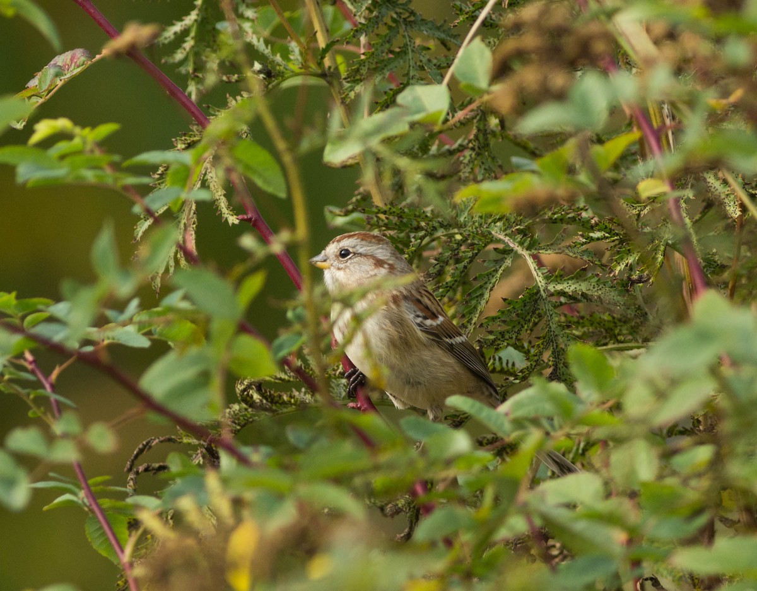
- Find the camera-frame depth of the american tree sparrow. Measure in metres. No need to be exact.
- The camera is 0.55 m from the american tree sparrow.
